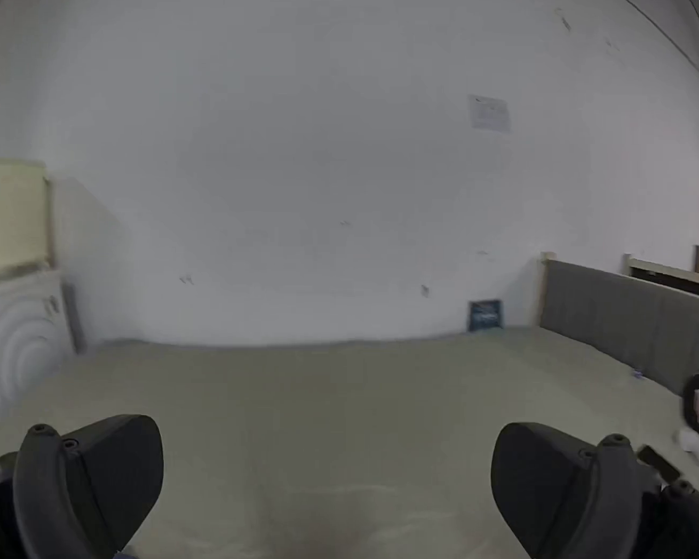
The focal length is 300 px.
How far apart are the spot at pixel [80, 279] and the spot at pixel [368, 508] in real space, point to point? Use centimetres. About 146.3 centimetres, straight-line.
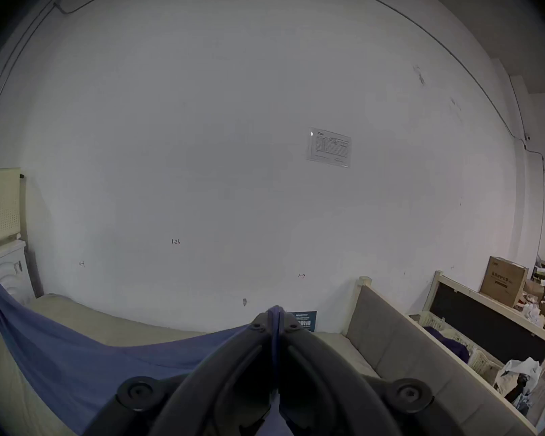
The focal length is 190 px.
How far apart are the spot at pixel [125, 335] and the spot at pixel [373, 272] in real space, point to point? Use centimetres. About 138.6 centimetres, straight-line.
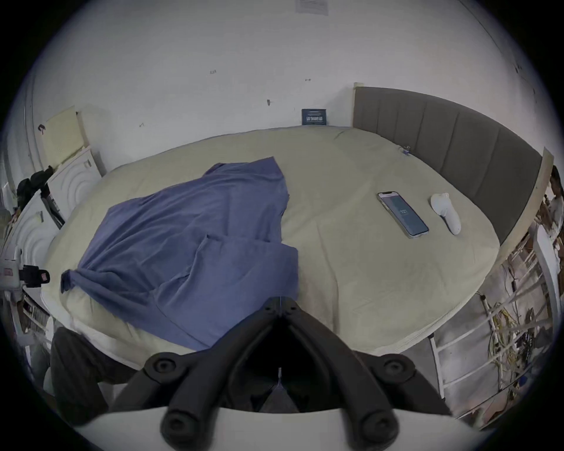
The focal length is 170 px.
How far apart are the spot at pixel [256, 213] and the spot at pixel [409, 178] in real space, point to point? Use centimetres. About 46.5 centimetres, straight-line.
